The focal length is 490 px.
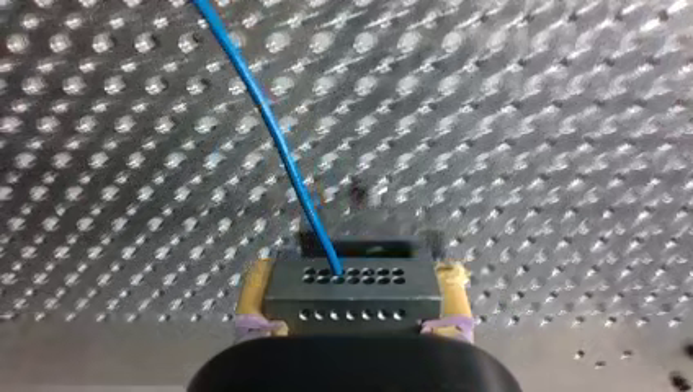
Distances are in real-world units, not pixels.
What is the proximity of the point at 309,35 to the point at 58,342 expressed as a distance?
259 mm

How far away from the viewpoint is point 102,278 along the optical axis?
300 millimetres

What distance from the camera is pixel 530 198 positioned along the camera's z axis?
0.268 m

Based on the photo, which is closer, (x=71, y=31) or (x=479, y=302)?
(x=71, y=31)

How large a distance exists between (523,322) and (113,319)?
0.260 m

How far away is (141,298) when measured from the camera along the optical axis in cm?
30.4

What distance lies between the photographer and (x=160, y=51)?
0.229 m

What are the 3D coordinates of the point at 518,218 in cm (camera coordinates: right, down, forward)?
(9.5, 0.5, 27.5)

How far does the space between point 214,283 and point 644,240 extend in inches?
9.91

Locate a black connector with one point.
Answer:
(353, 288)

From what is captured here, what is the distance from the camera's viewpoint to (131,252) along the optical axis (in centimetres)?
28.9

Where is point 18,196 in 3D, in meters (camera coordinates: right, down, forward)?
(-0.180, -0.007, 0.269)

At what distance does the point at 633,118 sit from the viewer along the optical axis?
0.245m

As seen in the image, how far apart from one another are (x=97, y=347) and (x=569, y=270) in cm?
30.4

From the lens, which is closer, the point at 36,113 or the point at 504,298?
the point at 36,113

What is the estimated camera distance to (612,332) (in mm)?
318

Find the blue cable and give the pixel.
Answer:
[270,115]

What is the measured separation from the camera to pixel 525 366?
0.334 m
